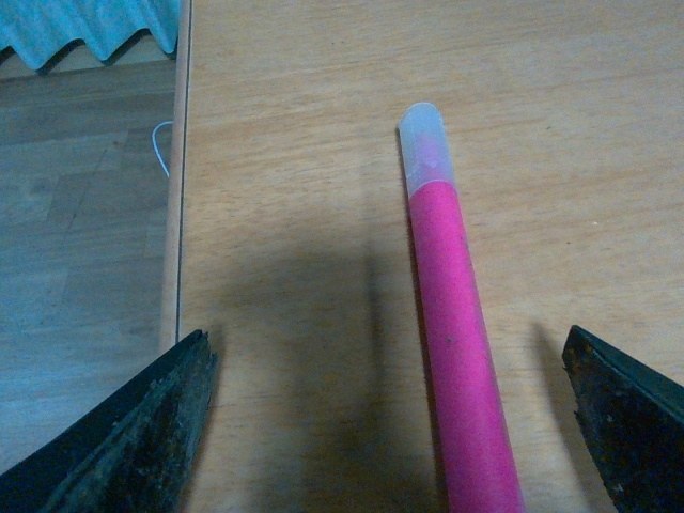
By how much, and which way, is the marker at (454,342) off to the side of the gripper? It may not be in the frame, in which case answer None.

Close to 1.9 centimeters to the right.

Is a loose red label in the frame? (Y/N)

N.

